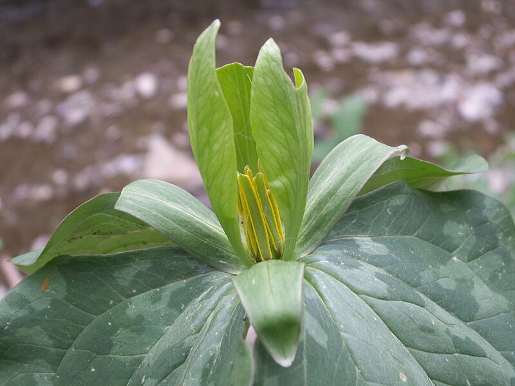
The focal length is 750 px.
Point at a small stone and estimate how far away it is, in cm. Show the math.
Location: (480, 102)
Edges: (461, 114), (498, 90)
Apparent size = √((498 − 461)² + (114 − 90)²) = 44 px
True size ≈ 3.5 cm
Depth = focal length × true size / apparent size = 750 × 3.5 / 44 = 59.7 cm
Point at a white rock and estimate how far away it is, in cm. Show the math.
Location: (170, 164)
Edges: (148, 148), (201, 185)
Apparent size = √((201 − 148)² + (185 − 148)²) = 65 px
True size ≈ 4.4 cm
Depth = focal length × true size / apparent size = 750 × 4.4 / 65 = 50.8 cm
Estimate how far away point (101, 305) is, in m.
0.190
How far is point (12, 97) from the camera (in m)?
0.654
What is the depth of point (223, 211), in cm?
18.3
